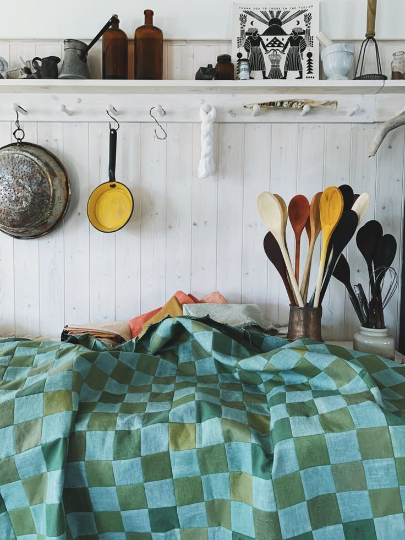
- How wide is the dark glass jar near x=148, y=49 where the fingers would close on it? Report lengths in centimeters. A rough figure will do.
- ~7 centimeters
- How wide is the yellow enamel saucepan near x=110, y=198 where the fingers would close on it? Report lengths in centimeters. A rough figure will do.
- ~11 centimeters
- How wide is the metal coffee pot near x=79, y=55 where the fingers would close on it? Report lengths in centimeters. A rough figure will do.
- ~11 centimeters
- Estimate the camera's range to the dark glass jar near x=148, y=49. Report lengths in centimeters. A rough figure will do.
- ~170 centimeters
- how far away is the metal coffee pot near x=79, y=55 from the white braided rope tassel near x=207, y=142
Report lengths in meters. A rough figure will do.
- ~0.38 meters
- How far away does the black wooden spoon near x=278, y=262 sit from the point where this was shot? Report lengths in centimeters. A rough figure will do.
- ~160 centimeters
